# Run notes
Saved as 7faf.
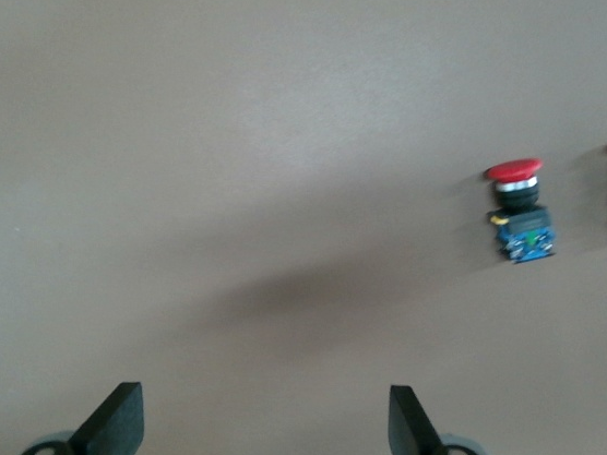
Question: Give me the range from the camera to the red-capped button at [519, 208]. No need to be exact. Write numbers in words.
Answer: three hundred thirty-five millimetres

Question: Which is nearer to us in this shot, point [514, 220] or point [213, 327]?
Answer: point [514, 220]

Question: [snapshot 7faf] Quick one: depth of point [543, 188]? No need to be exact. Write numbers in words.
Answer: three hundred fifty-five millimetres

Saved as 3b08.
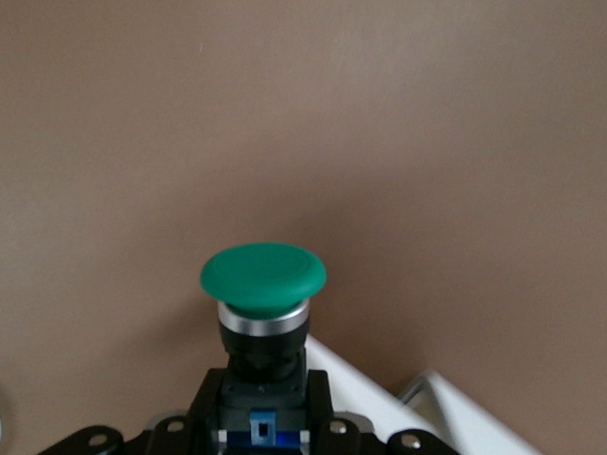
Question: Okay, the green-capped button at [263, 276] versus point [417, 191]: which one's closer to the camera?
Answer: the green-capped button at [263, 276]

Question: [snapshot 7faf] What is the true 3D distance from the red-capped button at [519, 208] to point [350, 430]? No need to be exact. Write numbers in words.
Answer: two hundred fifty-two millimetres

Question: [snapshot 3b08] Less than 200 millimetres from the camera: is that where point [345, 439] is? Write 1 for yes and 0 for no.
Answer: 1

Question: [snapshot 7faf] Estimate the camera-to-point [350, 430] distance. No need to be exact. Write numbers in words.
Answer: three hundred ninety-eight millimetres

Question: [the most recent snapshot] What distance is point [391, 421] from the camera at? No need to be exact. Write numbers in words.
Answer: two hundred ninety-one millimetres

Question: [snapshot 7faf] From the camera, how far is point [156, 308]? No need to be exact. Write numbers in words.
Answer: three hundred eighty-five millimetres

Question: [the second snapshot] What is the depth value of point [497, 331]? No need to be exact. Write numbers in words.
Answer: three hundred seventy-one millimetres

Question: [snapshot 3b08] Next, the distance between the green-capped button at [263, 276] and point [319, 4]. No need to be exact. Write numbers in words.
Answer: two hundred fifty-seven millimetres

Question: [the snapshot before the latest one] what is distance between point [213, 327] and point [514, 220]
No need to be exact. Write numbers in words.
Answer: two hundred seventy-three millimetres

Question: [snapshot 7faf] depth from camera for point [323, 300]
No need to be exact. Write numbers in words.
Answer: three hundred seventy-eight millimetres

